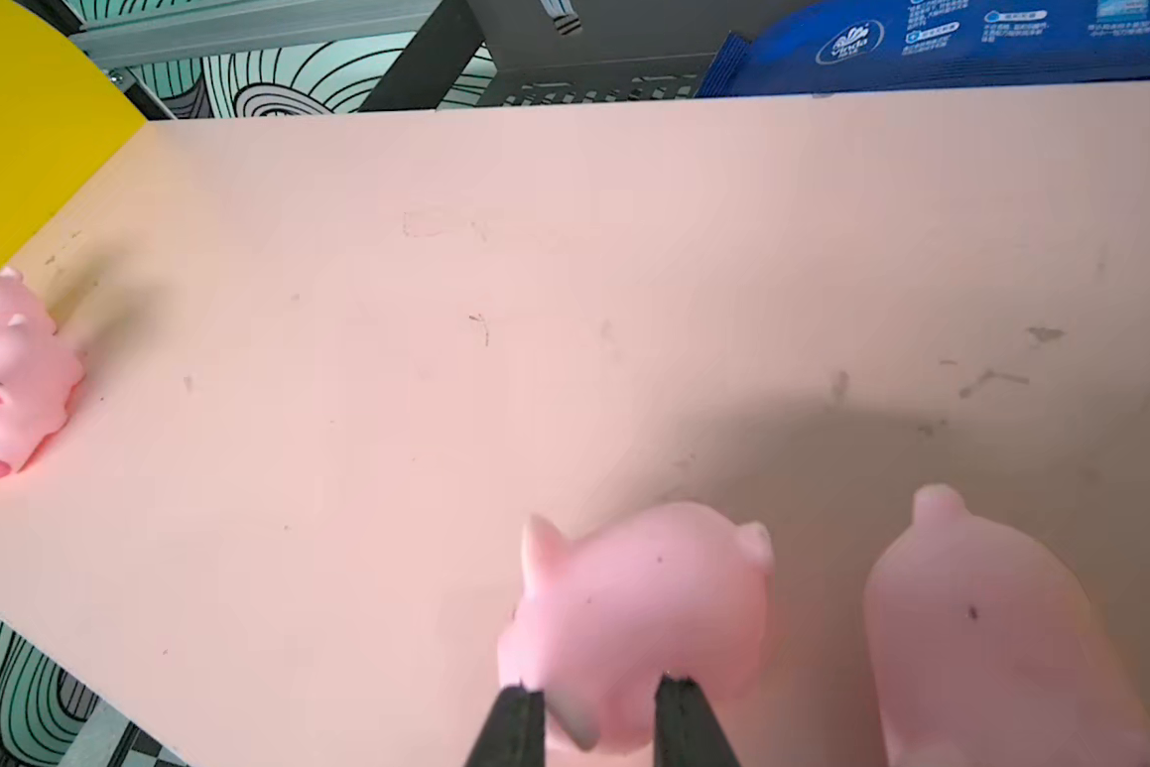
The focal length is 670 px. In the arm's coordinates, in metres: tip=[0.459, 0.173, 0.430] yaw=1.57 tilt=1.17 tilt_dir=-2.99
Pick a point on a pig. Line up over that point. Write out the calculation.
Pig: pixel (646, 601)
Going straight down, the gripper lands at: (588, 714)
Error right in the picture ≈ 0.011 m
Error up in the picture ≈ 0.012 m
Picture right, in the arm's axes = (cos(yaw), sin(yaw)) = (cos(1.57), sin(1.57)) = (0.001, 1.000)
Picture up, in the arm's axes = (-sin(yaw), cos(yaw)) = (-1.000, 0.001)
Move = error right × picture right + error up × picture up = 0.011 × (0.001, 1.000) + 0.012 × (-1.000, 0.001) = (-0.012, 0.011) m
Goal = tip + move = (0.459, 0.173) + (-0.012, 0.011) = (0.447, 0.184) m
Distance to move = √((-0.012)² + 0.011²) = 0.016 m
Lined up to begin with (within 0.02 m)? 0.016 < 0.02, so yes
